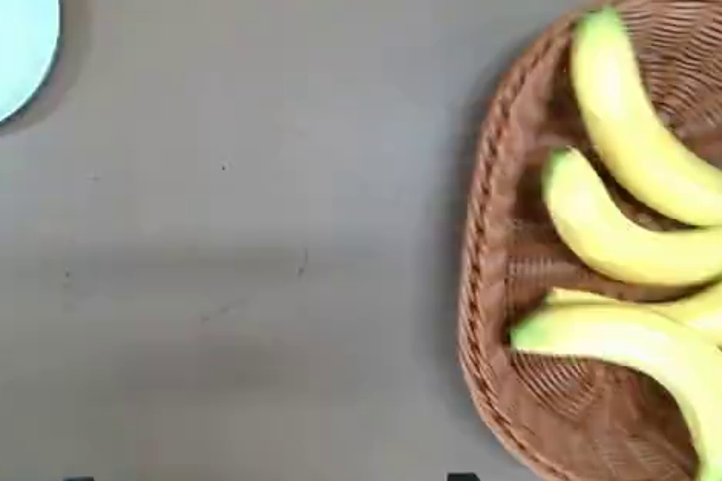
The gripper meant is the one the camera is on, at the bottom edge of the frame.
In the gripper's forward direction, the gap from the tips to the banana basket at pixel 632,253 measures 24.6 cm.
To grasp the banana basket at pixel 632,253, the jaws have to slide right.
